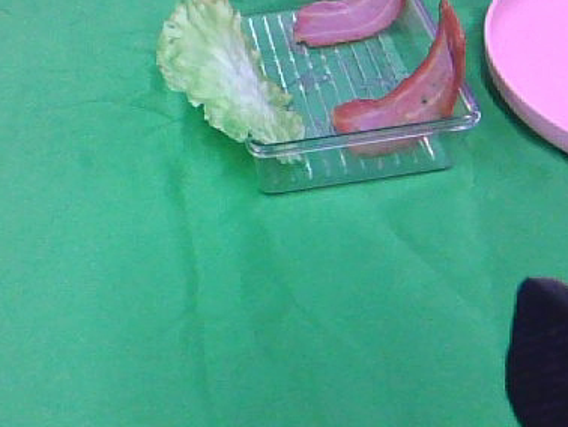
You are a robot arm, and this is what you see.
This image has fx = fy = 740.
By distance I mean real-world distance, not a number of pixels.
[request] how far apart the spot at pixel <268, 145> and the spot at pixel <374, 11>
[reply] Roughly 18.0 centimetres
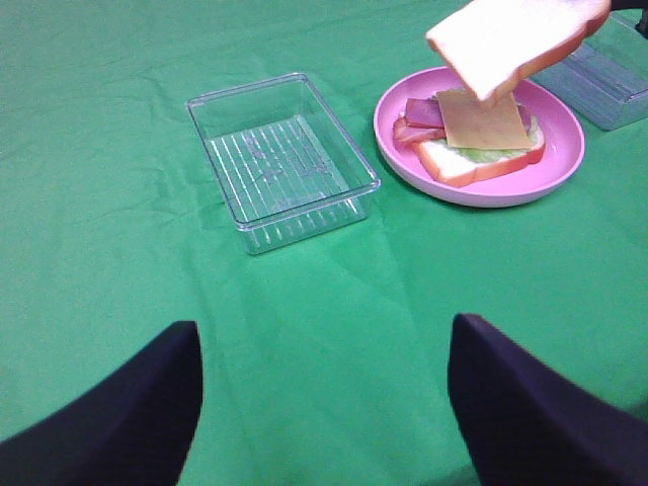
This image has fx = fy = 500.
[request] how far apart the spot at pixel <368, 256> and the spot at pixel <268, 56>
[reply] Roughly 34.8 centimetres
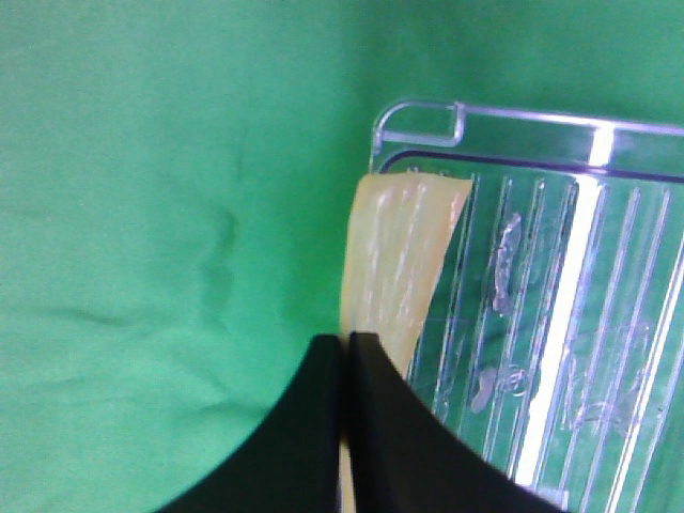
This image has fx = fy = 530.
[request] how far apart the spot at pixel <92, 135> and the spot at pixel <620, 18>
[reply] Roughly 17.5 centimetres
